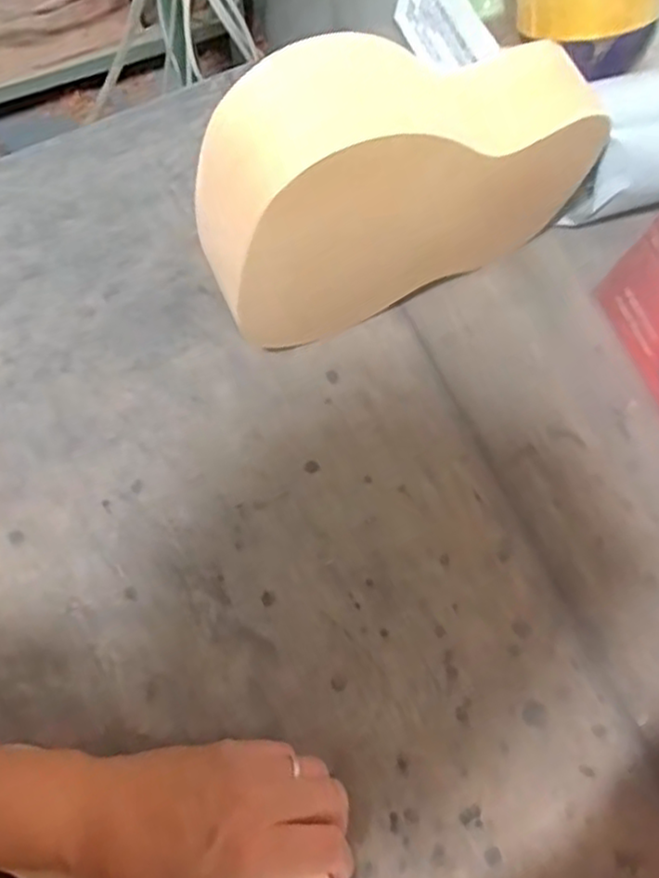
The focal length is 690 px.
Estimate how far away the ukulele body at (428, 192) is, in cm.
45.5
